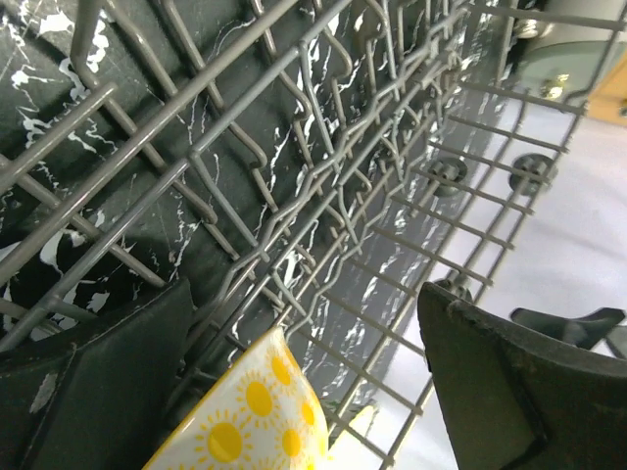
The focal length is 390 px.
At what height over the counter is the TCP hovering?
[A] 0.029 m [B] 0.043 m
B
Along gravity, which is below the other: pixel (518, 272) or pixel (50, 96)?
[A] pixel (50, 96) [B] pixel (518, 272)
A
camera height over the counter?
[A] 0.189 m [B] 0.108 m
B
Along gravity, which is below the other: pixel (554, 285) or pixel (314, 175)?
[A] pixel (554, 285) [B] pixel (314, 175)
B
